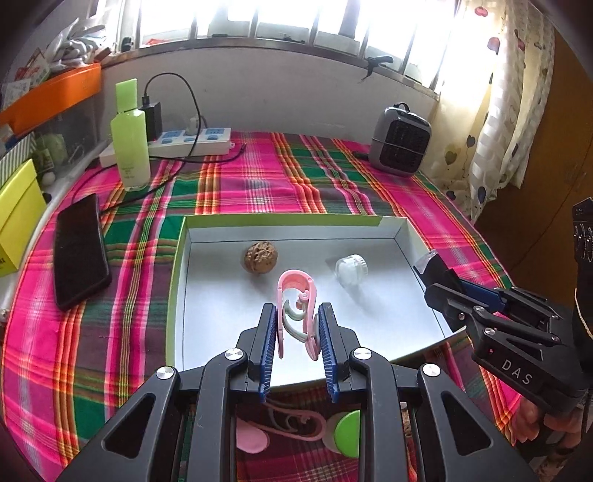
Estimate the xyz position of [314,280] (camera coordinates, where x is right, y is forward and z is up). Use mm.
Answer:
(17, 206, -26)

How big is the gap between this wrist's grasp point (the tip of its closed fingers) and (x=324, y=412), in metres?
0.081

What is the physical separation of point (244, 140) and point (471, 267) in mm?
452

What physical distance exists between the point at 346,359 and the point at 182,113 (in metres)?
0.579

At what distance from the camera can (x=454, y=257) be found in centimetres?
27.3

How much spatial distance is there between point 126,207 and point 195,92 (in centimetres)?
35.3

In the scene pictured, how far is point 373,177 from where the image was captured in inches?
15.07

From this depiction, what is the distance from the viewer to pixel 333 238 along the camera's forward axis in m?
0.242

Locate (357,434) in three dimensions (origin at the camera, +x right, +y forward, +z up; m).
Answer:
(0.036, 0.100, -0.108)

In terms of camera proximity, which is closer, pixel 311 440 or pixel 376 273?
pixel 311 440

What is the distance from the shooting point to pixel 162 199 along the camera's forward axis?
0.804ft

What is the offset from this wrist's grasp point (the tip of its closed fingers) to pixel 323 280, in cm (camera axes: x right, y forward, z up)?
(2.5, 7.7, 0.9)

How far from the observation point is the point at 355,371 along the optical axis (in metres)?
0.072

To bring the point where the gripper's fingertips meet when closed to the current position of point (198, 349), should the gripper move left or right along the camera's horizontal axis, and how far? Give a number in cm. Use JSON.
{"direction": "left", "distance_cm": 7.1}

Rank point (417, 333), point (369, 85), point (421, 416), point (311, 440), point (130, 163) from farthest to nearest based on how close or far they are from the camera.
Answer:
point (369, 85)
point (130, 163)
point (417, 333)
point (311, 440)
point (421, 416)

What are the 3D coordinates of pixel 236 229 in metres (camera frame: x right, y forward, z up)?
(-0.056, 0.208, 0.021)

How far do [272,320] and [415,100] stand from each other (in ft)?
2.406

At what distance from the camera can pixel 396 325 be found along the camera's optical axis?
0.187 meters

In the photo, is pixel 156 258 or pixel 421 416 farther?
pixel 156 258

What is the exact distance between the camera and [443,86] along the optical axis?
459mm

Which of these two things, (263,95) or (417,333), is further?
(263,95)

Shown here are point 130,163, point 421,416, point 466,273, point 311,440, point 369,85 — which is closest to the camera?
point 421,416

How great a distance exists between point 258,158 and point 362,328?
0.301m

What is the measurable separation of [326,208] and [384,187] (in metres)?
0.148

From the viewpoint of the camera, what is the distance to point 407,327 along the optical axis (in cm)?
18.7

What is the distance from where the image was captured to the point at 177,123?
431mm

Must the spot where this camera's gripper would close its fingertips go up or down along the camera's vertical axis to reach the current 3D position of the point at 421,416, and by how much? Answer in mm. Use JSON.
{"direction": "down", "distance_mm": 18}
